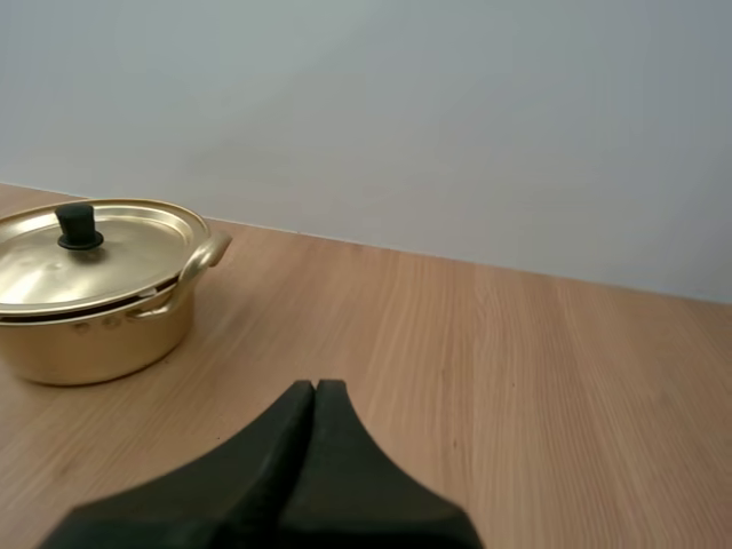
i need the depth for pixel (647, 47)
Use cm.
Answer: 36.2 centimetres
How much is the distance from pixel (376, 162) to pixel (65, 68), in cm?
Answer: 34.9 centimetres
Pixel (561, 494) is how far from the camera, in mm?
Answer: 252 millimetres
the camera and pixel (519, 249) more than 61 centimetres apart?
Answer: No
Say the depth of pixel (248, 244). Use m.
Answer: 0.481 metres
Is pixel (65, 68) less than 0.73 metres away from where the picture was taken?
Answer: Yes
